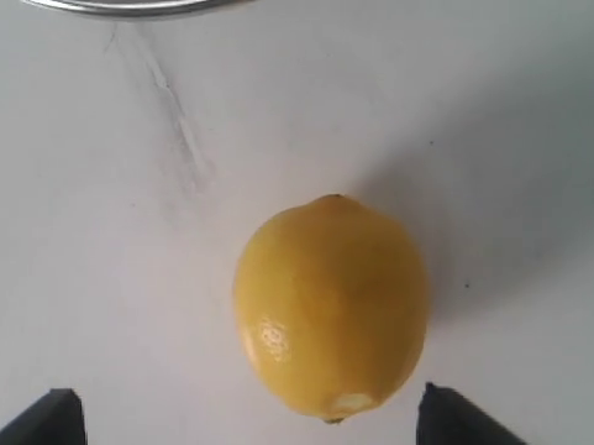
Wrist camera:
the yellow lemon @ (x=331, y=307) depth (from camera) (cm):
15.4
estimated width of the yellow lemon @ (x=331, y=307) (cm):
5.5
